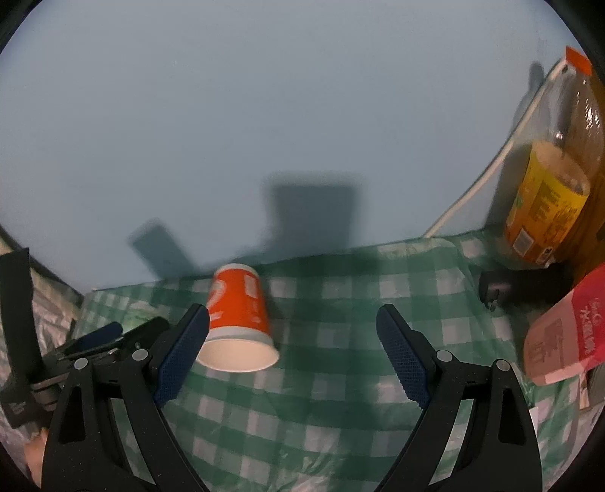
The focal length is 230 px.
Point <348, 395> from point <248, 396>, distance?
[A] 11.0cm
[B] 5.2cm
[A]
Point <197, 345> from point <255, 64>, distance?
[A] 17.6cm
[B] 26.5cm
[A]
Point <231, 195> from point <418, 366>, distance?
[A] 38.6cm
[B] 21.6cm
[B]
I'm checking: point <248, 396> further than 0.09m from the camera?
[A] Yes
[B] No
[A]
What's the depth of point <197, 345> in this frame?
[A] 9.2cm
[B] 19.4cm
[A]
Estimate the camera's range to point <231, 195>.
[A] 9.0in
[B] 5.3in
[A]
